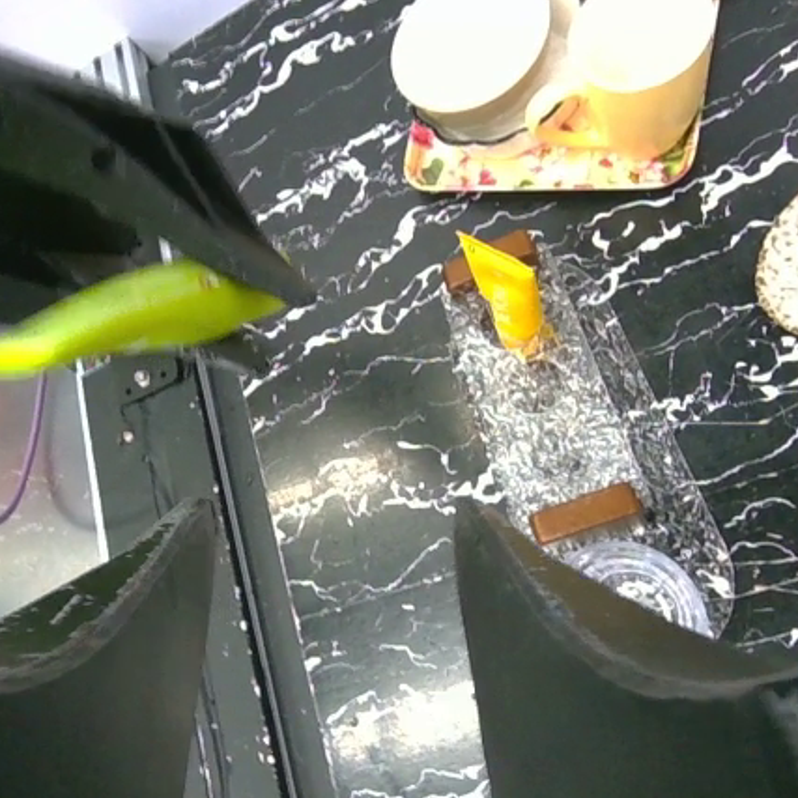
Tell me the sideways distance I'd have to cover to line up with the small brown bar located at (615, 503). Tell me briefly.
14.9 cm right.
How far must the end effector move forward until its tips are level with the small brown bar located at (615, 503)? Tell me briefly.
About 14.2 cm.
